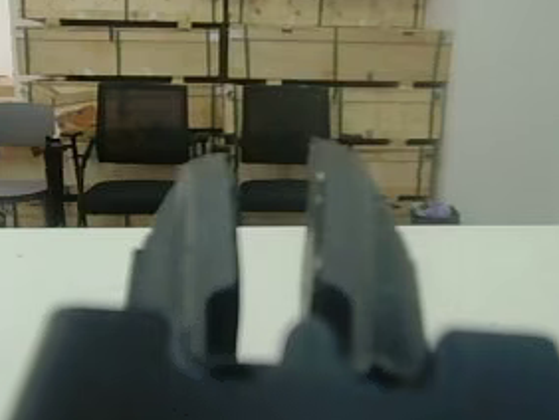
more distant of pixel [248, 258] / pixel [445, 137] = pixel [445, 137]
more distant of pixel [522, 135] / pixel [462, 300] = pixel [522, 135]
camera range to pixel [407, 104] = 280 centimeters
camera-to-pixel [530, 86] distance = 252 centimeters
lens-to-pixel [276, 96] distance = 265 centimeters
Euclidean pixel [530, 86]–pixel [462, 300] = 232 centimeters
